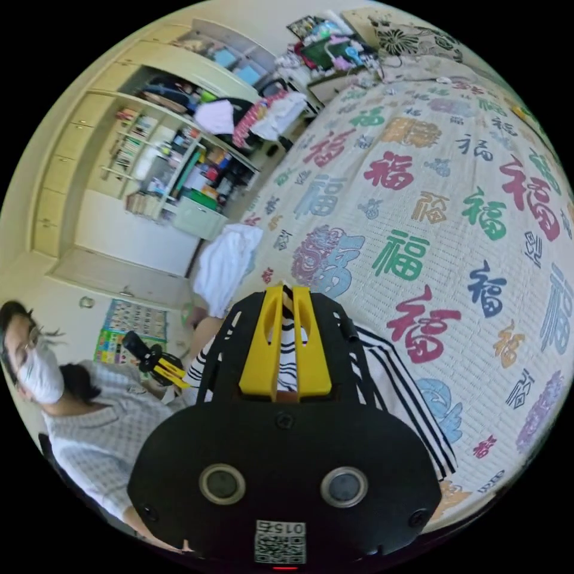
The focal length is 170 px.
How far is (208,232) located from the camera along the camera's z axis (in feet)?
6.637

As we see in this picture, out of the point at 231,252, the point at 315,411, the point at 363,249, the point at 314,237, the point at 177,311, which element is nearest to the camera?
the point at 315,411

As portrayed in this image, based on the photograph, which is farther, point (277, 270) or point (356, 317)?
point (277, 270)

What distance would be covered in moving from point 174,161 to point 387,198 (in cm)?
220.0

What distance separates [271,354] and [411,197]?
392mm

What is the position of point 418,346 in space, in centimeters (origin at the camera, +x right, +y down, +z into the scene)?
(21.1, 8.9, 21.4)

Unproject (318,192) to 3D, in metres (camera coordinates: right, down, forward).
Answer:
(0.090, -0.284, 0.436)

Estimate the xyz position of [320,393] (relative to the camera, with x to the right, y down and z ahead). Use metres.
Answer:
(0.013, 0.040, 0.058)

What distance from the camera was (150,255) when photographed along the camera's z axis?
6.597 ft

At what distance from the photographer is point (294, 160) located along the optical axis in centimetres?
58.8

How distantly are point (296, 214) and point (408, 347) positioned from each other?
1.443 ft

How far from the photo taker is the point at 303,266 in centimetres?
41.5

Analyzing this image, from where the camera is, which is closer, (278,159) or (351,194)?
(351,194)

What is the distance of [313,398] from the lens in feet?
0.190

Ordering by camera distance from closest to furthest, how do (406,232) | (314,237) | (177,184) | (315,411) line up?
(315,411) < (406,232) < (314,237) < (177,184)

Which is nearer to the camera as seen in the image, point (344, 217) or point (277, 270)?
point (344, 217)

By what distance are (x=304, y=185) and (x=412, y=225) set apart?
36.4 cm

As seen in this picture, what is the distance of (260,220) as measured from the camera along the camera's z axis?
0.604 metres

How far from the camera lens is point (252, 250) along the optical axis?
0.582m

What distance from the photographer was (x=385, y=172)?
1.002 feet

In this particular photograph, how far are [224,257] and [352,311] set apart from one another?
1.599ft

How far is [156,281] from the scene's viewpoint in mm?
2071

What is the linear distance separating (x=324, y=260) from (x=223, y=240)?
412 millimetres
